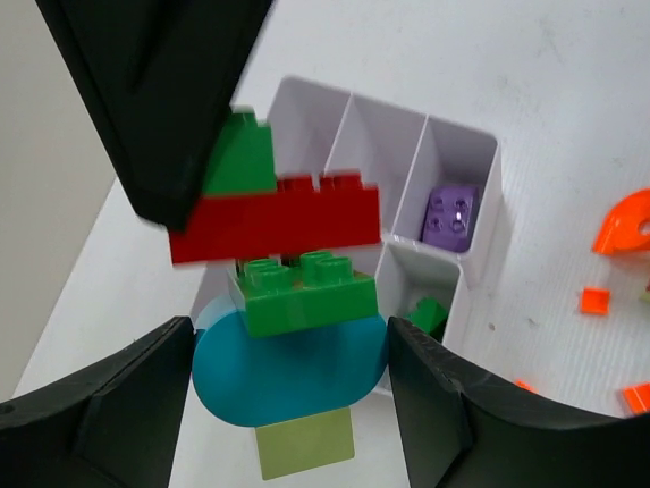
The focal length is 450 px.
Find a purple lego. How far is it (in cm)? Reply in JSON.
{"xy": [453, 207], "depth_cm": 32.8}
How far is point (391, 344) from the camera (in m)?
0.142
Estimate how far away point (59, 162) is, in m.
0.508
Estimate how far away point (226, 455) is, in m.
0.387
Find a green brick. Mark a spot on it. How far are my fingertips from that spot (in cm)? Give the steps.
Where the fingertips would meet: pixel (288, 327), depth ≈ 14.9 cm
Green brick: pixel (306, 443), depth ≈ 14.2 cm
Ahead = object depth − fingertip depth = 14.2 − 14.9 = -0.7 cm
Right of the fingertips ≈ 0.6 cm
Down from the fingertips ≈ 3.6 cm
Straight-line distance = √(ahead² + right² + down²) = √((-0.7)² + 0.6² + 3.6²) = 3.7 cm
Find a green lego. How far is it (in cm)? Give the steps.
Location: (241, 167)
Edges: (233, 113), (240, 193)
Size in the image = √((240 − 233)² + (193 − 113)²) = 80 px
Real size ≈ 2.1 cm
Depth = focal length × real size / size in the image = 450 × 2.1 / 80 = 11.8 cm
